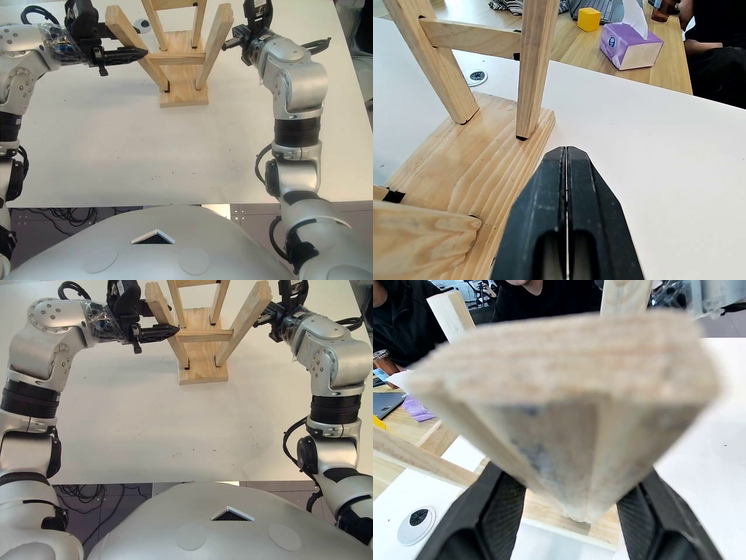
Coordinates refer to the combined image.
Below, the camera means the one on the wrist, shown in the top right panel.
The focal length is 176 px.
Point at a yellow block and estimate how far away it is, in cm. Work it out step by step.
Pixel: (589, 19)
Edge pixels: (577, 18), (599, 20)
Size in pixels = √((599 - 577)² + (20 - 18)²) = 22 px
Real size ≈ 6.8 cm
Distance = focal length · real size / size in pixels = 176 · 6.8 / 22 = 54.4 cm
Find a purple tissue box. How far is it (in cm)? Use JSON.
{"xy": [629, 47], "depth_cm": 38.2}
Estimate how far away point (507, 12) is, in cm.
60.9
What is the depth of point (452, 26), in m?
0.151
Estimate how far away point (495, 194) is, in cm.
17.8
